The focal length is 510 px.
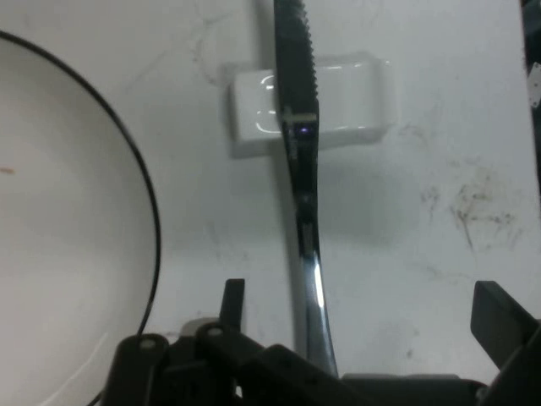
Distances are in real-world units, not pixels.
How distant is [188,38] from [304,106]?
6.8 cm

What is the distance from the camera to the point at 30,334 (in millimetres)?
244

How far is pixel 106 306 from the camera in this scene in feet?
0.80

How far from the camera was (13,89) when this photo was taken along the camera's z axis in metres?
0.24

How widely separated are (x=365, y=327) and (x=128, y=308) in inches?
4.52

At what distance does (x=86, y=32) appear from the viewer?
0.25 metres

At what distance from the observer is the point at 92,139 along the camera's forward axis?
0.24 metres

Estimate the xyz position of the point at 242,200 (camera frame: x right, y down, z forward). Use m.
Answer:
(-0.014, -0.001, 0.250)

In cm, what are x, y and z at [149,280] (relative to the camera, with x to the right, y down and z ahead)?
(-5.7, 3.6, 23.9)

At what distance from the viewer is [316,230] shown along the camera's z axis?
0.809 feet

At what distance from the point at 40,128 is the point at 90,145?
2.4 cm

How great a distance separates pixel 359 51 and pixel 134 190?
0.416ft

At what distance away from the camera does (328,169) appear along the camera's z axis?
0.25m

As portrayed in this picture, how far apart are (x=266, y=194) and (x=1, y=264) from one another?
13.0 cm

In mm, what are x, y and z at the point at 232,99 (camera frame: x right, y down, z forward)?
(-18, -49, 242)

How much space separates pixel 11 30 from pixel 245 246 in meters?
0.15

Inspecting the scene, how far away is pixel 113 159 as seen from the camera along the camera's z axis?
24.2 centimetres

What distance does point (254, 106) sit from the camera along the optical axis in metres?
0.24
